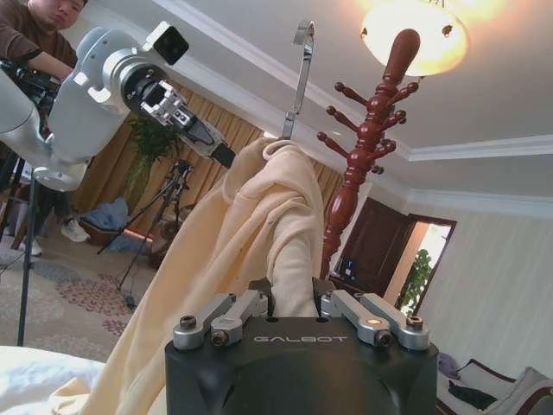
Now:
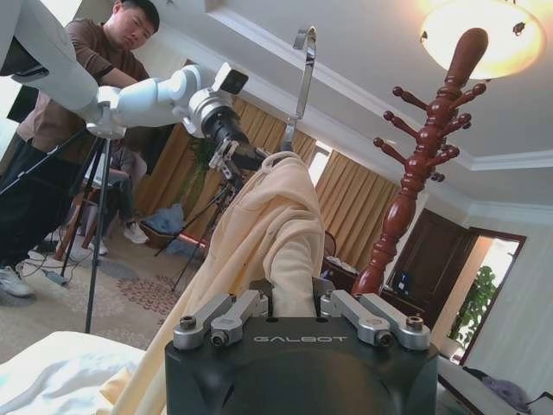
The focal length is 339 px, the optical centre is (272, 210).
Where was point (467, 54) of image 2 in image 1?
[402, 53]
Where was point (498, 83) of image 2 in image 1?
[430, 80]
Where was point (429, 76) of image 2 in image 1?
[368, 70]
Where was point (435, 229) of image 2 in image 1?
[377, 216]
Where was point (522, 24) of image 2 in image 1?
[449, 27]
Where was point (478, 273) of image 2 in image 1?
[416, 256]
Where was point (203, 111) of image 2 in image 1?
moved
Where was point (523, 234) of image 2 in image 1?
[454, 219]
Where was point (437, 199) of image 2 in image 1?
[379, 187]
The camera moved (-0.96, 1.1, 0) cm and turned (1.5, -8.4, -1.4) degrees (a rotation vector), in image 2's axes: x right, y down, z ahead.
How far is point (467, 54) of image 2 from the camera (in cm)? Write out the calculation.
Same point in image 1: (402, 53)
Lens distortion: small
With the camera's turn undone = (402, 53) rotated by (-1.5, 8.4, 1.4) degrees = (465, 57)
Parallax in y = 57 - 54 = 3 px, too small to triangulate
Depth ≈ 99.9 cm
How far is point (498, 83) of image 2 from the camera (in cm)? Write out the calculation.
Same point in image 1: (430, 80)
Lens distortion: small
With the camera's turn undone = (430, 80) rotated by (-1.5, 8.4, 1.4) degrees = (497, 84)
Parallax in x = 497 - 498 = -1 px, too small to triangulate
Depth ≈ 249.9 cm
